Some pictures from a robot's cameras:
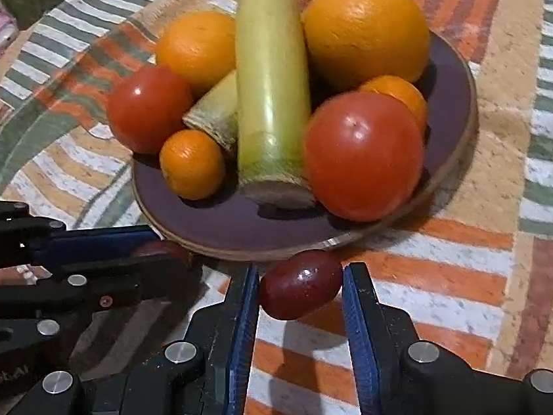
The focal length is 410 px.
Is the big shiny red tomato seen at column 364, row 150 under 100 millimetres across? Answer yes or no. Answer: yes
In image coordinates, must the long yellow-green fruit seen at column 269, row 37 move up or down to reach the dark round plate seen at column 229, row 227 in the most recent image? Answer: down
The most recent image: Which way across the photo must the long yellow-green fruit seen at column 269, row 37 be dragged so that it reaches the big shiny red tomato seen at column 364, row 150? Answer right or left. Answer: right
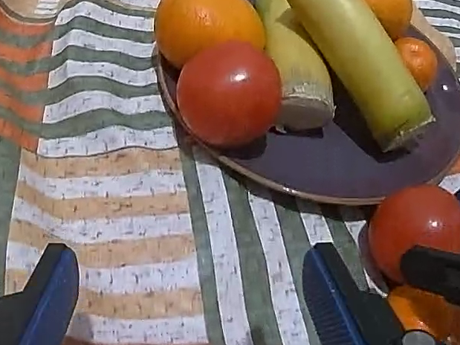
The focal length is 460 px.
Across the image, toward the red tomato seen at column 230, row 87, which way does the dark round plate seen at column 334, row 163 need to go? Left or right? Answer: left
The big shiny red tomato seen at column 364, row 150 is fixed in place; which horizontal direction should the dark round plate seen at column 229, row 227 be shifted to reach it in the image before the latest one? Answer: right
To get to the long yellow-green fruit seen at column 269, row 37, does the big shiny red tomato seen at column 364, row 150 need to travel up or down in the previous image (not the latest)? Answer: up
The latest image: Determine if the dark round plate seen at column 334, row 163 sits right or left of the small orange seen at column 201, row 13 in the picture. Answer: right
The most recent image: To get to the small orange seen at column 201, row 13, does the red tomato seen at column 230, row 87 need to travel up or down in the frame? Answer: up
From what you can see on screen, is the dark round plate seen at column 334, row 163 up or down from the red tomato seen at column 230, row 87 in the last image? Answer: down
